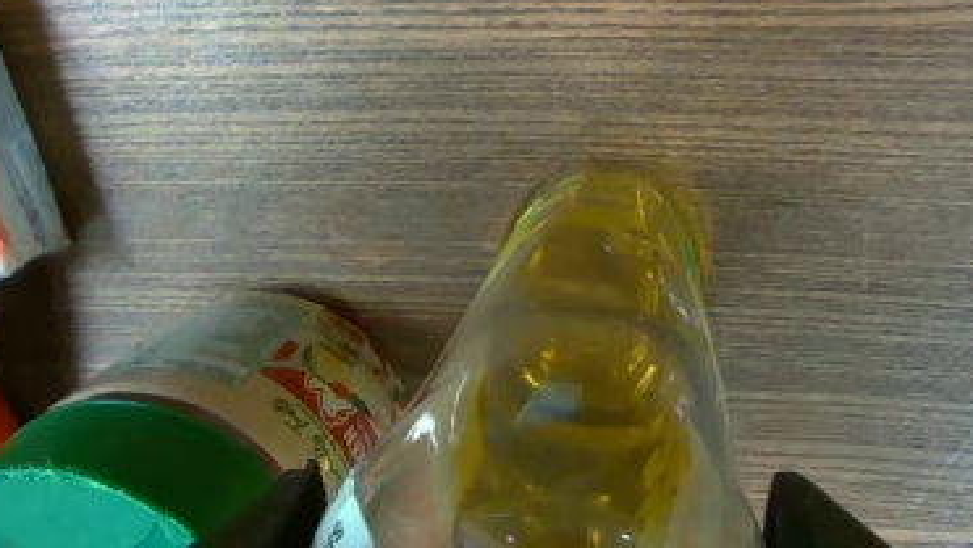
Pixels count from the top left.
**How far does the green-lidded jar at (135, 468) sit to either side of the jaws? Roughly is fine. Spell it out.**
Six centimetres to the left

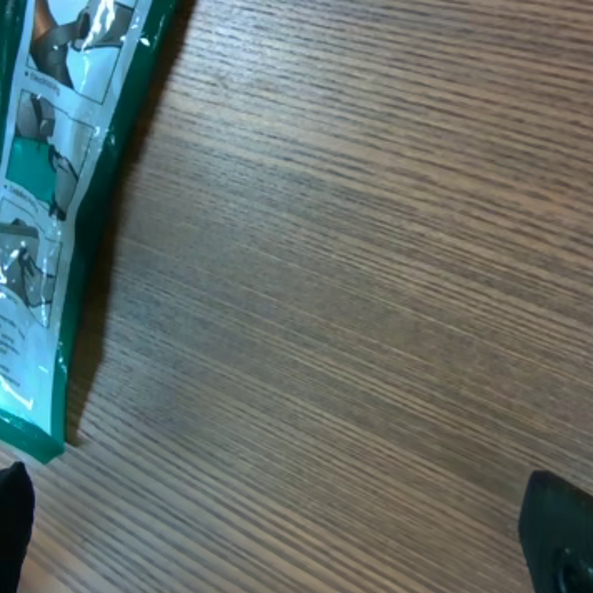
**How far does the packet at (17, 74) sit to either side of the jaws? Roughly is fine. Spell it out.**
Eleven centimetres to the left

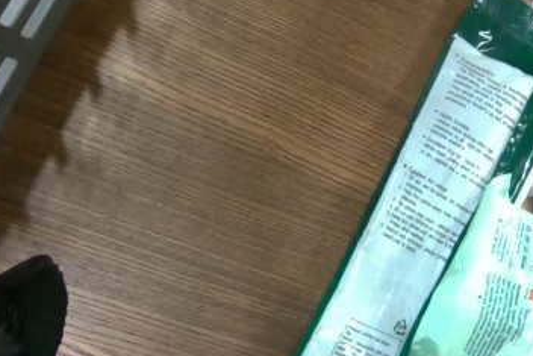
**How far does the packet at (504, 121) sit to either side of the jaws? Roughly is fine. Spell it out.**
Ten centimetres to the right

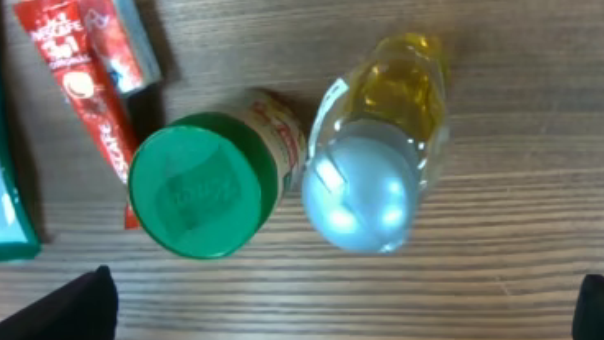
**How far does the yellow bottle at (379, 130) sit to either side of the jaws? Roughly is fine. Spell it out.**
One centimetre to the right

